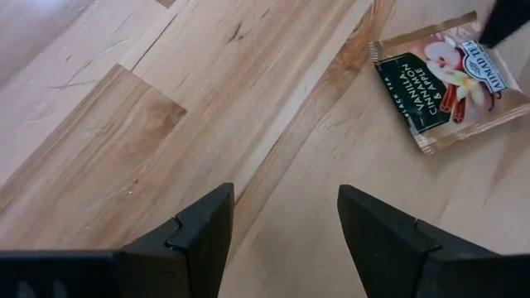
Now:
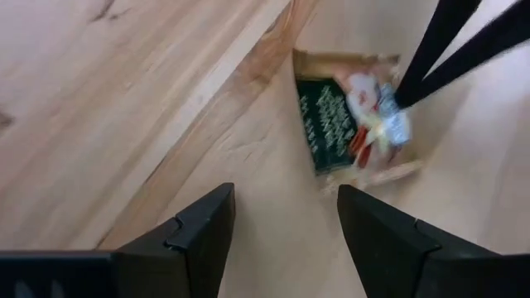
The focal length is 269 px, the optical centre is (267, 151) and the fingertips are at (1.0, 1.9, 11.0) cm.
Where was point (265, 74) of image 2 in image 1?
[355, 64]
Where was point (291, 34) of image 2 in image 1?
[376, 29]
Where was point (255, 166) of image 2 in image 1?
[354, 138]
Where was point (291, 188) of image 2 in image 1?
[389, 151]
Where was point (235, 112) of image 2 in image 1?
[333, 96]
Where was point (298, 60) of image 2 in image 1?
[375, 49]
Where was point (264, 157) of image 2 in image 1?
[361, 129]
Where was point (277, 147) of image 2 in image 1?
[373, 120]
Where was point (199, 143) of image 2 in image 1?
[307, 123]
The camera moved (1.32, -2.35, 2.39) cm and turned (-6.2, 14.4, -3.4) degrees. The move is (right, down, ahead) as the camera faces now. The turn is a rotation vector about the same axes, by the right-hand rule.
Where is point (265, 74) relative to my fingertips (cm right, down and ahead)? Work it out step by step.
Match in image 1: (355, 64)
Lens distortion: small
Without the rotation = (355, 64) rotated by (6.2, -14.4, 3.4) degrees = (292, 39)
Disparity in y = 39 - 74 = -35 px
Pixels from centre = 39 - 151 = -112 px
Depth = (focal length * move down - pixels from centre * move ahead) / disparity = (269 * (-2.35) - (-112) * 2.39) / (-35) = (-632.15 - (-267.68)) / (-35) = -364.47 / (-35) = 10.4 cm
Right of the camera = (x - centre x) * depth / focal length = (265 - 267) * 10.4 / 269 = -0.1 cm
Down from the camera = (y - centre y) * depth / focal length = (74 - 151) * 10.4 / 269 = -3.0 cm
Offset = (right, down, depth) - fingertips = (-0.1, -3.0, 10.4) - (1.0, 1.9, 11.0) = (-1.1, -4.9, -0.6) cm
If I closed now, would that point be between the fingertips? no
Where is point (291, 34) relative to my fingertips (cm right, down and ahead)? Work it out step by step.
Match in image 1: (376, 29)
Lens distortion: small
Without the rotation = (376, 29) rotated by (6.2, -14.4, 3.4) degrees = (314, 7)
Disparity in y = 7 - 34 = -27 px
Pixels from centre = 7 - 151 = -144 px
Depth = (focal length * move down - pixels from centre * move ahead) / disparity = (269 * (-2.35) - (-144) * 2.39) / (-27) = (-632.15 - (-344.16)) / (-27) = -287.99 / (-27) = 10.7 cm
Right of the camera = (x - centre x) * depth / focal length = (291 - 267) * 10.7 / 269 = 1.0 cm
Down from the camera = (y - centre y) * depth / focal length = (34 - 151) * 10.7 / 269 = -4.7 cm
Offset = (right, down, depth) - fingertips = (1.0, -4.7, 10.7) - (1.0, 1.9, 11.0) = (0.0, -6.6, -0.3) cm
If I closed now, would that point be between the fingertips? no
